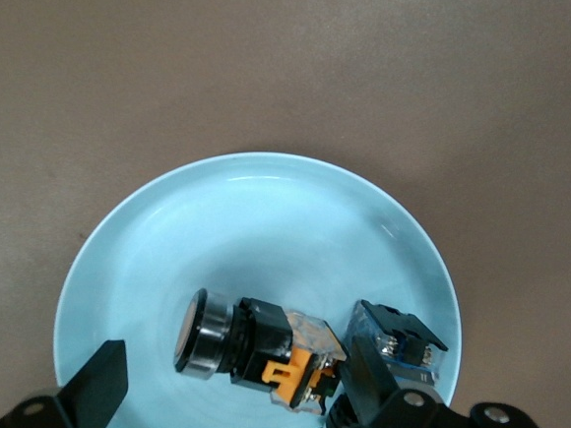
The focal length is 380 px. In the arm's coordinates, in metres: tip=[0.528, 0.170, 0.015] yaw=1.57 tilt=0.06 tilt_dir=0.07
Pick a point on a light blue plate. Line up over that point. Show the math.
Light blue plate: pixel (288, 230)
Where the gripper would land: (241, 347)
Offset right in the image ≈ 0.023 m
Offset up in the image ≈ 0.045 m
Image right, in the arm's axes = (cos(yaw), sin(yaw)) = (cos(1.57), sin(1.57)) = (0.001, 1.000)
Image up, in the arm's axes = (-sin(yaw), cos(yaw)) = (-1.000, 0.001)
Move = offset right * image right + offset up * image up = 0.023 * (0.001, 1.000) + 0.045 * (-1.000, 0.001) = (-0.045, 0.023) m
New position = tip + move = (0.528, 0.170) + (-0.045, 0.023) = (0.483, 0.193) m
Distance to move = sqrt((-0.045)^2 + 0.023^2) = 0.051 m
Lined up before the move (within 0.02 m)? 0.051 >= 0.02, so no
